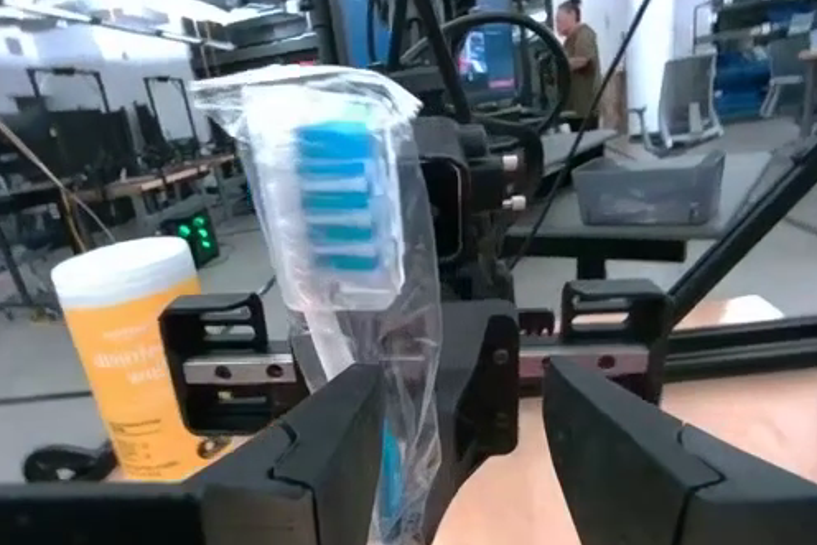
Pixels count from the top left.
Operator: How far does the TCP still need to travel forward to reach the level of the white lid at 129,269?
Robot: I'd say 29.2cm.
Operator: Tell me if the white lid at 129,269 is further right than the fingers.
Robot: nope
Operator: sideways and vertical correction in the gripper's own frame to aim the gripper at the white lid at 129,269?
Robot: The gripper should go 22.8cm left and 7.7cm down.
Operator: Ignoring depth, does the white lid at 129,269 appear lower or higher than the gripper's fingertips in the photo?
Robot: In the photo, the white lid at 129,269 appears higher than the gripper's fingertips.
